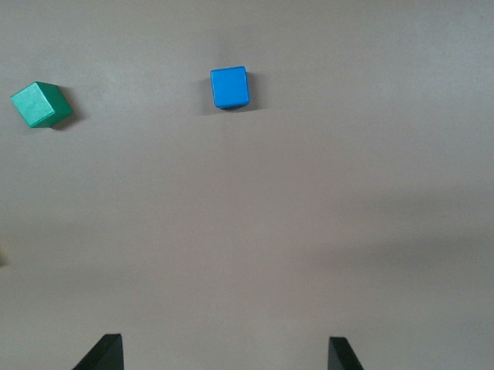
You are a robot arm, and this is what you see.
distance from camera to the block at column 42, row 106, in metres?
About 0.500 m from the camera.
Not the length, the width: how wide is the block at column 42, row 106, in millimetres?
65 mm or so.
